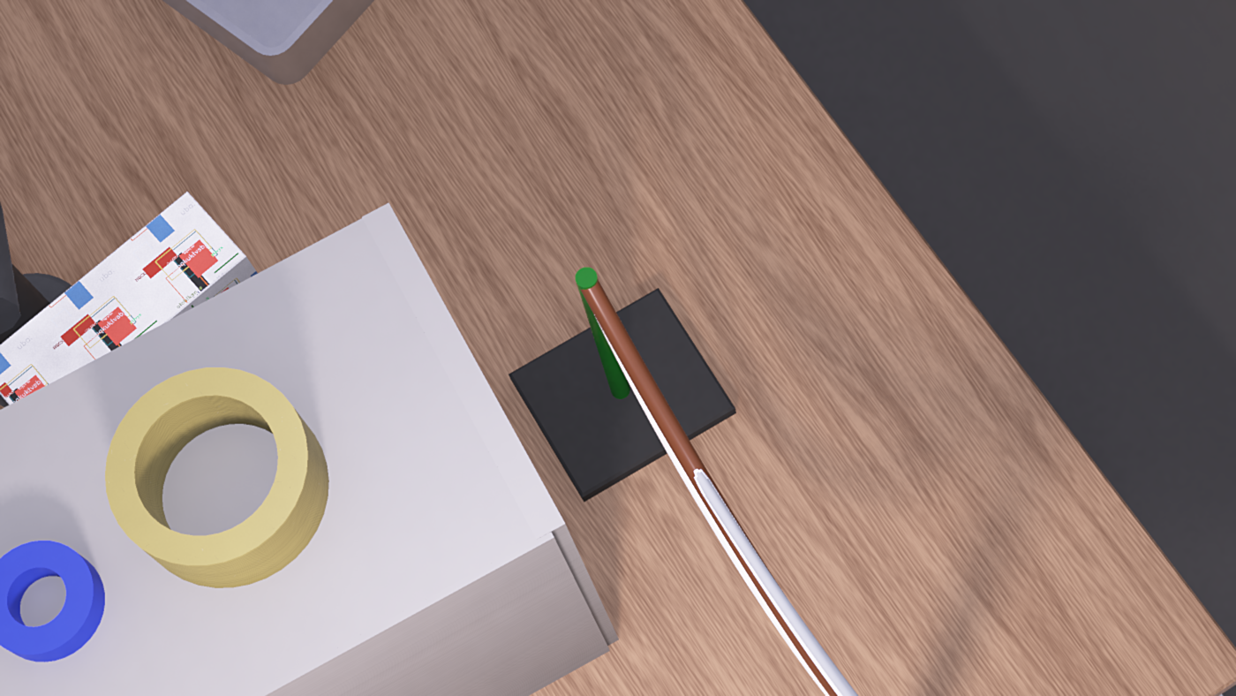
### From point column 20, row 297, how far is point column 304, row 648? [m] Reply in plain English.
As the crow flies, point column 20, row 297 to point column 304, row 648 is 0.41 m.

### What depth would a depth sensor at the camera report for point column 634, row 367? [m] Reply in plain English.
Relative to the camera, point column 634, row 367 sits at a depth of 1.24 m.

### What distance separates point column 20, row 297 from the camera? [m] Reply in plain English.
The photo places point column 20, row 297 at a depth of 1.38 m.

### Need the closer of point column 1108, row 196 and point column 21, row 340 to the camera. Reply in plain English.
Comparing point column 1108, row 196 and point column 21, row 340, the smaller distance from the camera belongs to point column 21, row 340.

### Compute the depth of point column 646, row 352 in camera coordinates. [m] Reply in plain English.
The camera is separated from point column 646, row 352 by 1.42 m.

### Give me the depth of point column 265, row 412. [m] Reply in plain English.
The camera sees point column 265, row 412 at a depth of 1.10 m.

